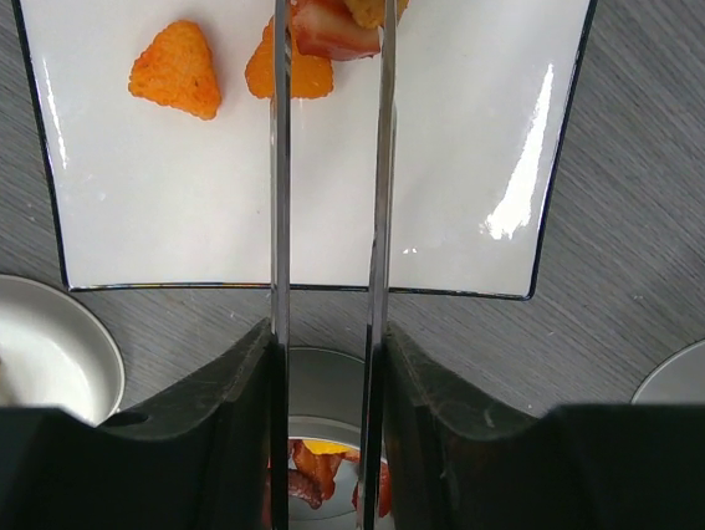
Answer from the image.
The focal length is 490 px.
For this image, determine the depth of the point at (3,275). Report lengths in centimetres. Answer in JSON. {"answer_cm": 23.4}
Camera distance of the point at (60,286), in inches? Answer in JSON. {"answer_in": 9.4}
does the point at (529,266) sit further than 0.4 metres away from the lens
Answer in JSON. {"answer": false}
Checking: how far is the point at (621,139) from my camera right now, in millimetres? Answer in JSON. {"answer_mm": 225}
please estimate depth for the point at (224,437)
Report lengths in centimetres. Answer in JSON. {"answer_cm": 6.7}
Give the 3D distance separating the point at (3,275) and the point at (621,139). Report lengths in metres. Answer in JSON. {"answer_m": 0.302}
